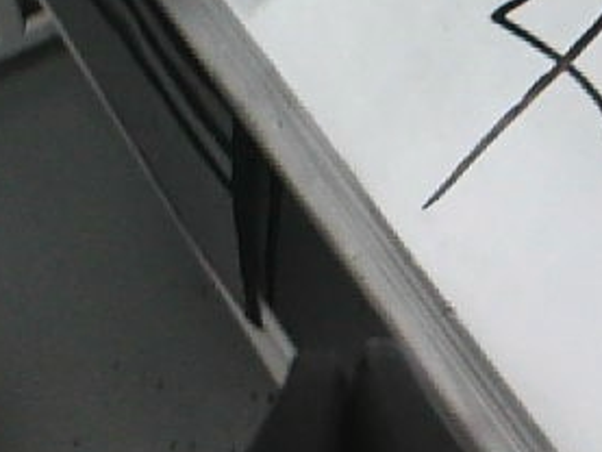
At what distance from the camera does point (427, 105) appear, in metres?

0.32 metres

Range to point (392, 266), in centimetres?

32 centimetres

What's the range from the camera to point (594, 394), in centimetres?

28 centimetres

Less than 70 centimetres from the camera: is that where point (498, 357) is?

yep

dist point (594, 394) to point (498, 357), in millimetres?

28 millimetres

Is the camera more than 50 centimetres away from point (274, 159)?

nope

